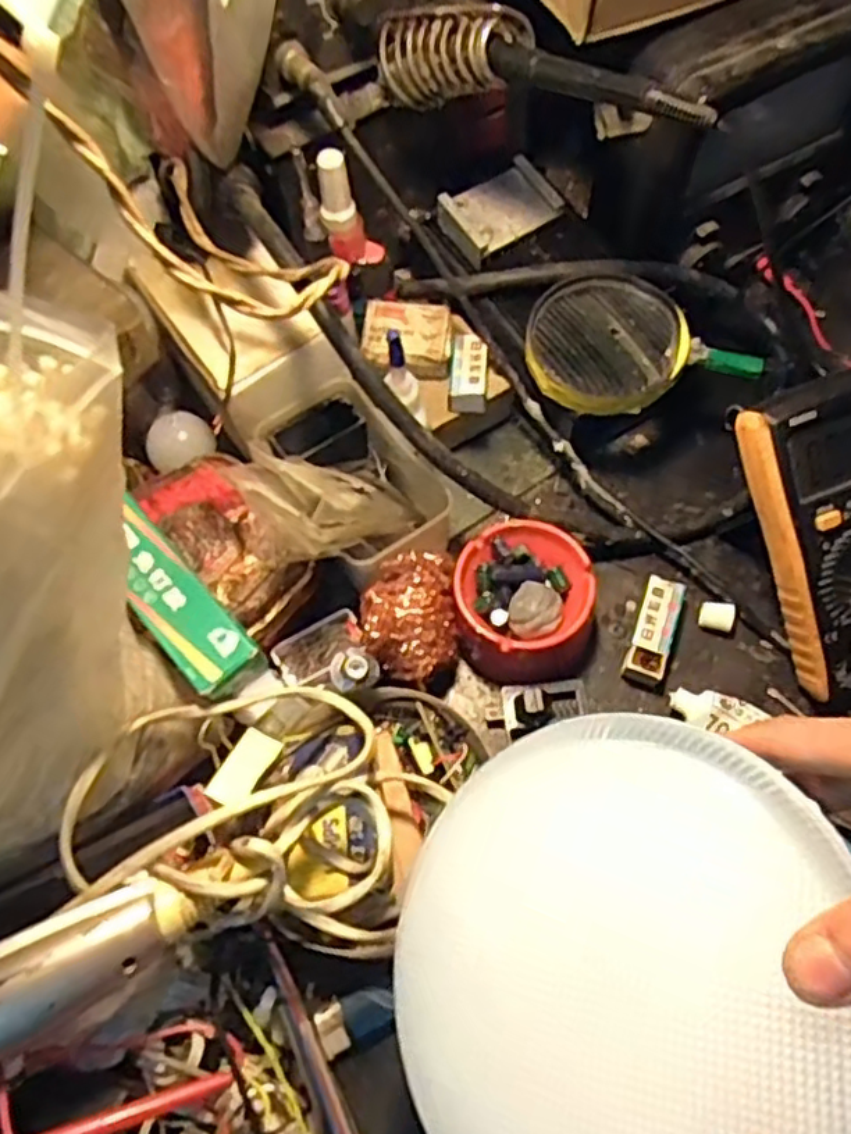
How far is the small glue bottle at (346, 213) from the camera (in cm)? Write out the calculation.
Edges: (320, 150), (371, 265)
Physical size: about 7.2 cm
Size in pixels = sqrt((371 - 320)^2 + (265 - 150)^2) = 126 px
Focal length: about 830 px
Distance from the camera = focal length * physical size / size in pixels = 830 * 7.2 / 126 = 47.4 cm
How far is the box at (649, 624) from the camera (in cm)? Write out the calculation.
Edges: (670, 580), (638, 684)
Physical size: about 6.4 cm
Size in pixels = sqrt((670 - 638)^2 + (684 - 580)^2) = 109 px
Distance from the camera = focal length * physical size / size in pixels = 830 * 6.4 / 109 = 48.7 cm
